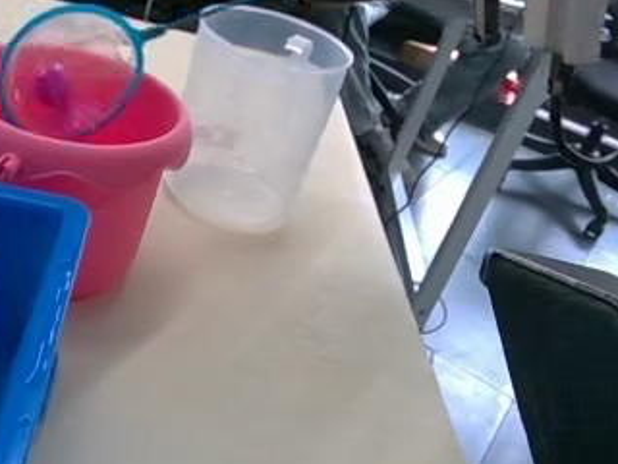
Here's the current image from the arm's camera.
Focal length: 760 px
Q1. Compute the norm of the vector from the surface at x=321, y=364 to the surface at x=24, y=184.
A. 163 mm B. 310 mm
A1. A

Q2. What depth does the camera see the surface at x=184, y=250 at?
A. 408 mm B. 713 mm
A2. A

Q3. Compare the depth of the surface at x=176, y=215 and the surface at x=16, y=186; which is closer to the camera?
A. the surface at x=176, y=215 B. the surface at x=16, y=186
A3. B

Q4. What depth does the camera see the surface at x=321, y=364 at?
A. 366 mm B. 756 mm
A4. A

